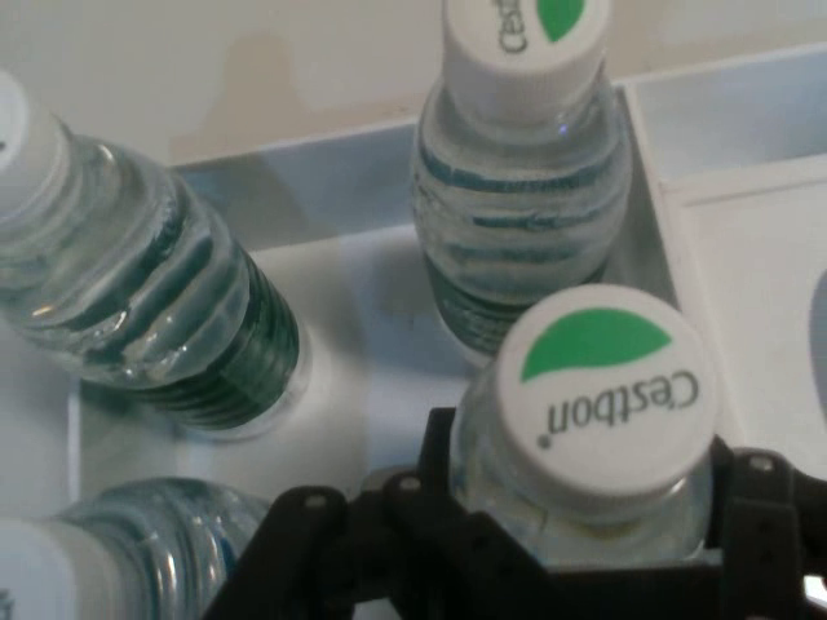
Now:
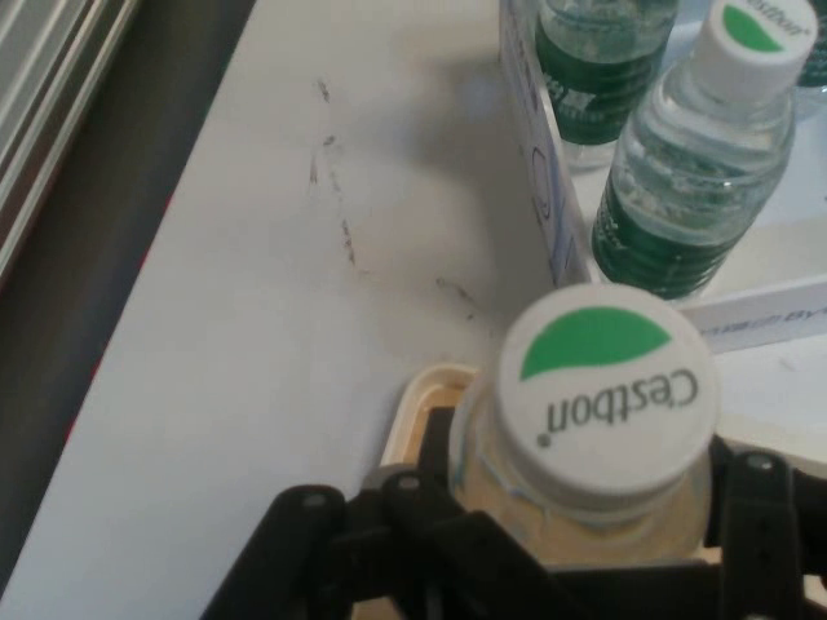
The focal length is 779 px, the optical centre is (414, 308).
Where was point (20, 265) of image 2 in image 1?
out of view
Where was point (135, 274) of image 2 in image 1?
out of view
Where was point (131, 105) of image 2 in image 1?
out of view
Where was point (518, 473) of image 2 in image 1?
moved
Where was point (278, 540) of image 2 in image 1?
on the gripper
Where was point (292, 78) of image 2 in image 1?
out of view
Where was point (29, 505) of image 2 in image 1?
out of view
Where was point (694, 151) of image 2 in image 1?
out of view
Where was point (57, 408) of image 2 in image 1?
out of view
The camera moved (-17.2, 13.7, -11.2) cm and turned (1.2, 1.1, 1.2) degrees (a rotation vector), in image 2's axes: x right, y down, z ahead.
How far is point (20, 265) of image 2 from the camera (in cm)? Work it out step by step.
In image 1: out of view, so can't triangulate
Depth by eye ≈ 48.5 cm
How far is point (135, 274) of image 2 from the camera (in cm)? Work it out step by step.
In image 1: out of view, so can't triangulate
Depth by eye ≈ 45.5 cm
